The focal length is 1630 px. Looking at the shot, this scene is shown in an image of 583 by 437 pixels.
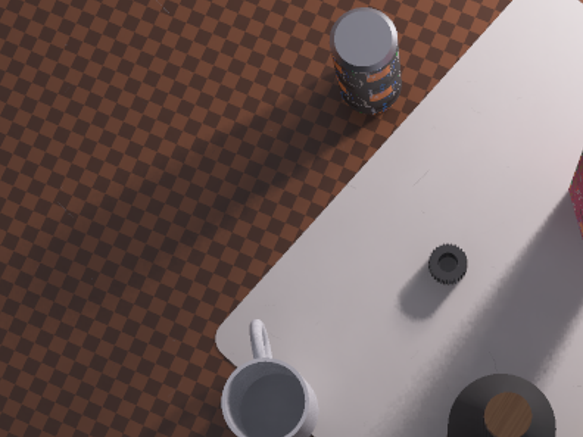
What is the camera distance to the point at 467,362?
52.76 inches

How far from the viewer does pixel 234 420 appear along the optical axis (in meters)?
1.292

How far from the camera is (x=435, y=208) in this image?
1.367 meters

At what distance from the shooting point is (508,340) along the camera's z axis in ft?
4.398

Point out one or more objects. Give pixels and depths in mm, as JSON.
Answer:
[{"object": "gear", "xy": [452, 253], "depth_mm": 1337}]
